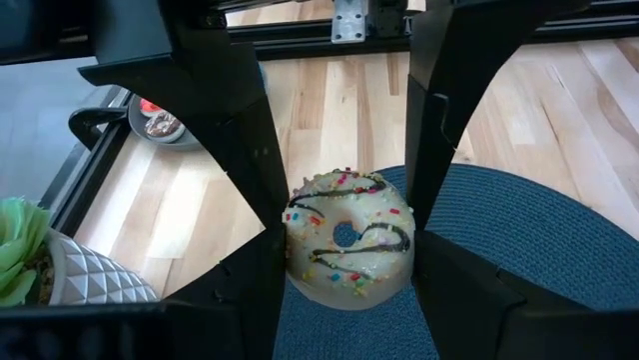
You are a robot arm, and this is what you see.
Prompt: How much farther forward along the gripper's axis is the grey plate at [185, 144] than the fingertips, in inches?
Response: 11 in or so.

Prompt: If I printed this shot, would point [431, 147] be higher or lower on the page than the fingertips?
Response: Point [431, 147] is higher in the shot.

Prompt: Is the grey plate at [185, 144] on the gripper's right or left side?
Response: left

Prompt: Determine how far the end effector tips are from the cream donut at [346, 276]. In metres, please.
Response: Something like 0.02 m.

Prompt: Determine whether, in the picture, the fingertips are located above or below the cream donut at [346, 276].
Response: The fingertips appear above the cream donut at [346, 276] in the picture.

